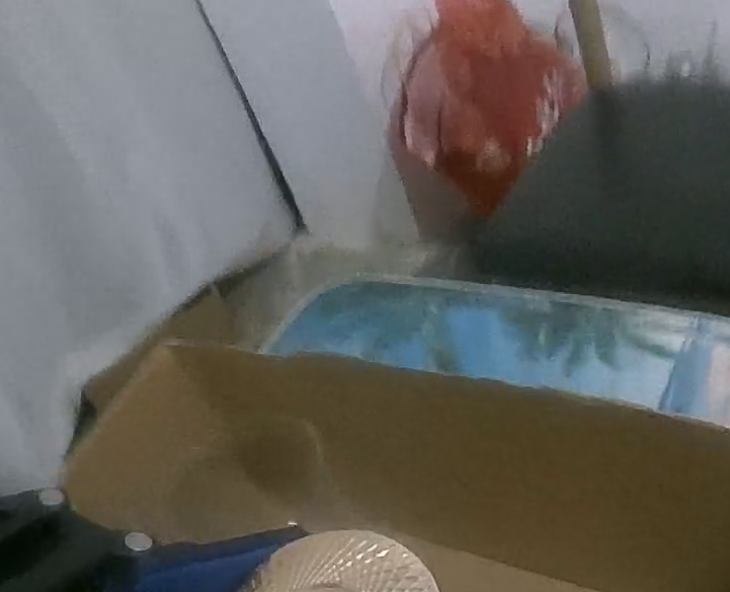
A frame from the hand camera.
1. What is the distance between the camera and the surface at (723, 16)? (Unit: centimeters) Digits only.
122.3
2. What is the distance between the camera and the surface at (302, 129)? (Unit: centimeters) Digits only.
127.3
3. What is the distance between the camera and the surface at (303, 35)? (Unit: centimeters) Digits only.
111.3
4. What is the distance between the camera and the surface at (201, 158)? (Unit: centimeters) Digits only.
129.5
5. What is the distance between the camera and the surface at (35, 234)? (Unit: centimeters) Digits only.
108.2
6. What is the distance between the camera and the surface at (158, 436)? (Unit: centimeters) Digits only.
28.0
